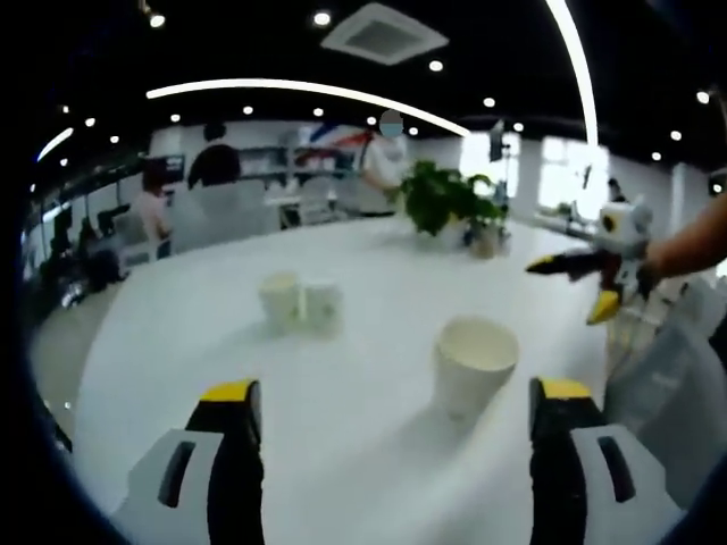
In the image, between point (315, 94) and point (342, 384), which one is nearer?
point (342, 384)

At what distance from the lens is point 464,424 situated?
203mm

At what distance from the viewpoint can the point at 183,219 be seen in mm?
724

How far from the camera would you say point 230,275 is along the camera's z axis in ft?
1.804

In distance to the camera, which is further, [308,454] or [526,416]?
[526,416]

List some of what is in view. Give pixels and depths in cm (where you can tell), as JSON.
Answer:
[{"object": "cream paper cup", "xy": [475, 363]}, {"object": "potted plant", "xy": [453, 200], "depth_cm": 69.4}]

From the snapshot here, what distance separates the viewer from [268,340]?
0.329 metres

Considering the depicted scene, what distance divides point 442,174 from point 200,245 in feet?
3.265

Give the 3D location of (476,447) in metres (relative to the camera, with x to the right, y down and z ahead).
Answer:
(0.088, 0.166, 0.184)

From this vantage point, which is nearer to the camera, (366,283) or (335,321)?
(335,321)

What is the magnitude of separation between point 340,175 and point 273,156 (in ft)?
5.262

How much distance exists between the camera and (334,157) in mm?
5049

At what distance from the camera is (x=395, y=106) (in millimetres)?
3791

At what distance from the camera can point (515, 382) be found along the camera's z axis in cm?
26.5

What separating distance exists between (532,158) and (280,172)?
5466 millimetres

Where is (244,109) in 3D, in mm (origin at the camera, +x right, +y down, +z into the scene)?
(-2902, -3445, 3370)

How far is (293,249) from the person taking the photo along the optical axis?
2.527 ft

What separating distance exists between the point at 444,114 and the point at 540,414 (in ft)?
20.313
